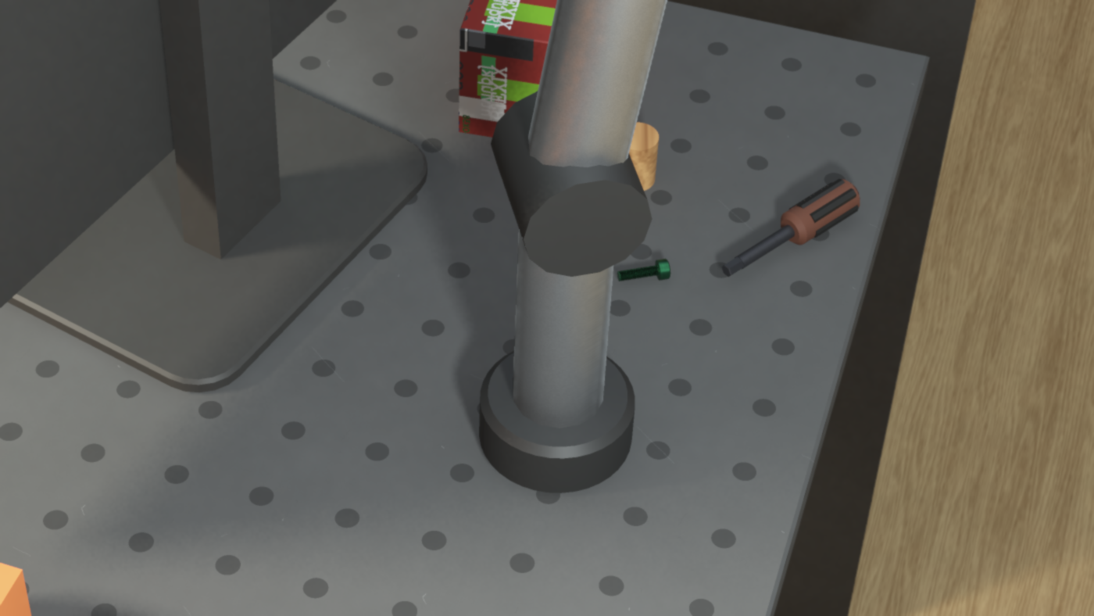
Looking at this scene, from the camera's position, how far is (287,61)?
4.766ft

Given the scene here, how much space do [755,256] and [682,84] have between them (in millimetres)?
160

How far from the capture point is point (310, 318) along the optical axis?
1.309 metres

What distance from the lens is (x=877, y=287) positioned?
198.5cm

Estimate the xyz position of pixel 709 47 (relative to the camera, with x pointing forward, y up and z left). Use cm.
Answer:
(147.5, 15.7, -9.8)

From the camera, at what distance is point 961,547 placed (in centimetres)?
240.4

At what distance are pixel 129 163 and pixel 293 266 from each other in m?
0.116

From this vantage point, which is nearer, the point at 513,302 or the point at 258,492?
the point at 258,492

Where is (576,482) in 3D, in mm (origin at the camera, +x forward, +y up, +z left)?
(1223, -87, -15)

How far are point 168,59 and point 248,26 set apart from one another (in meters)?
0.044

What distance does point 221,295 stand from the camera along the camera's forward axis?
1.305 m

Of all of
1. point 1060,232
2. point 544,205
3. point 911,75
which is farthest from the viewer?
point 1060,232

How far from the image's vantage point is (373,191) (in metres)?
1.364

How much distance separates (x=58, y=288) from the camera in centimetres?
130.4

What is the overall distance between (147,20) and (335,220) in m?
0.185

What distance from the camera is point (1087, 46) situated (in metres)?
2.940
